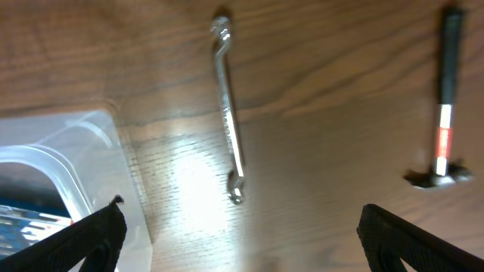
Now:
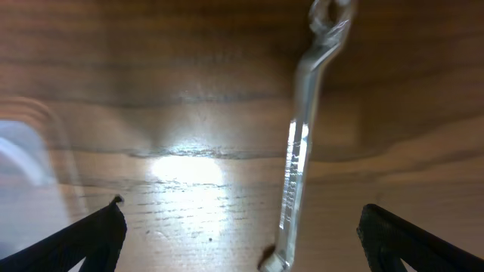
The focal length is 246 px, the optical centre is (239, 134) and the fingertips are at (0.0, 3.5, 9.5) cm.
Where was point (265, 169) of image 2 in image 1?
[213, 120]
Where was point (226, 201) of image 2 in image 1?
[196, 144]
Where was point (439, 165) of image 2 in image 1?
[315, 99]
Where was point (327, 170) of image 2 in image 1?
[251, 113]
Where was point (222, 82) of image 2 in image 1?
[177, 74]
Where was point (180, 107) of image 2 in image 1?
[158, 91]
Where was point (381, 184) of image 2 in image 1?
[285, 117]
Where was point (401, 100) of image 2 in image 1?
[275, 65]
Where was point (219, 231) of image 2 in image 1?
[196, 166]
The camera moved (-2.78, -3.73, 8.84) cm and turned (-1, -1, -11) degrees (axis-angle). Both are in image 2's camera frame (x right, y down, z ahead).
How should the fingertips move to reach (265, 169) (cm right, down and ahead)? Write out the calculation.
Match in image 1: (213, 120)
Lens distortion: small
Without the rotation = (213, 120) rotated by (1, 1, 11) degrees = (221, 111)
Disparity in y = 111 - 169 = -58 px
Pixels from centre = 111 - 134 = -23 px
Depth = (focal length * move down - pixels from centre * move ahead) / disparity = (246 * (-3.73) - (-23) * 8.84) / (-58) = (-917.58 - (-203.32)) / (-58) = -714.26 / (-58) = 12.3 cm
Right of the camera = (x - centre x) * depth / focal length = (265 - 239) * 12.3 / 246 = 1.3 cm
Down from the camera = (y - centre y) * depth / focal length = (169 - 134) * 12.3 / 246 = 1.8 cm
Offset = (right, down, depth) - fingertips = (1.3, 1.8, 12.3) - (0.0, 3.5, 9.5) = (1.3, -1.7, 2.8) cm
Between the fingers? no
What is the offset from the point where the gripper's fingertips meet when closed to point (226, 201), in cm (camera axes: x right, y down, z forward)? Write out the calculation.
Match in image 1: (196, 144)
Lens distortion: small
Without the rotation = (196, 144) rotated by (1, 1, 11) degrees = (200, 132)
Disparity in y = 132 - 201 = -69 px
Pixels from centre = 132 - 134 = -2 px
Depth = (focal length * move down - pixels from centre * move ahead) / disparity = (246 * (-3.73) - (-2) * 8.84) / (-69) = (-917.58 - (-17.68)) / (-69) = -899.9 / (-69) = 13.0 cm
Right of the camera = (x - centre x) * depth / focal length = (226 - 239) * 13.0 / 246 = -0.7 cm
Down from the camera = (y - centre y) * depth / focal length = (201 - 134) * 13.0 / 246 = 3.5 cm
Offset = (right, down, depth) - fingertips = (-0.7, 3.5, 13.0) - (0.0, 3.5, 9.5) = (-0.7, 0.0, 3.5) cm
Between the fingers? no
